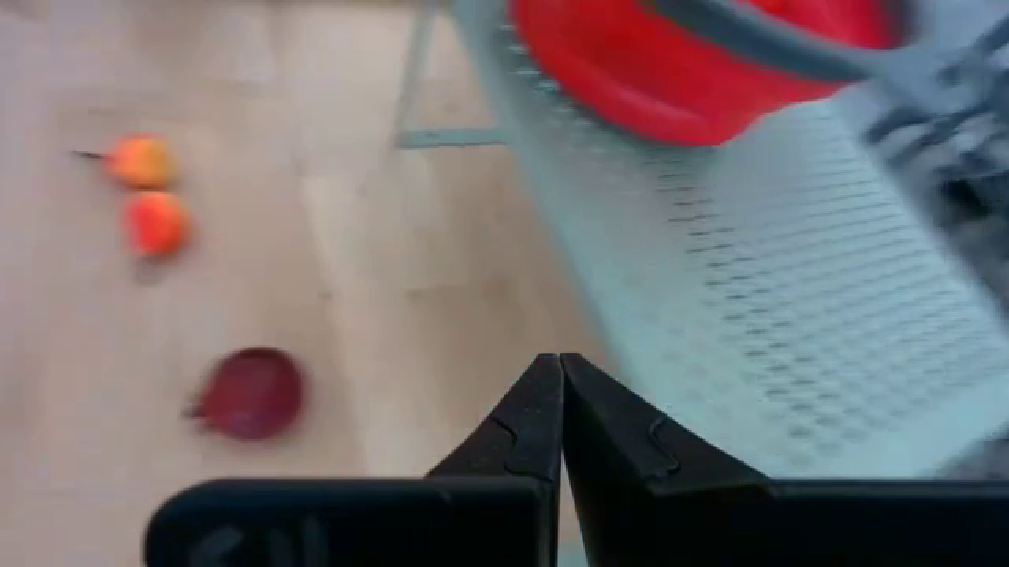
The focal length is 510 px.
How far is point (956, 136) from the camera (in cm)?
246.3
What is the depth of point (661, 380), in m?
0.172
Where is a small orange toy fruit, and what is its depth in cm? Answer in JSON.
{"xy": [155, 219], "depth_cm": 28.2}
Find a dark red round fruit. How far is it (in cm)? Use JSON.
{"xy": [246, 408], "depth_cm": 23.5}
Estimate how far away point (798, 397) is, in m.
0.187
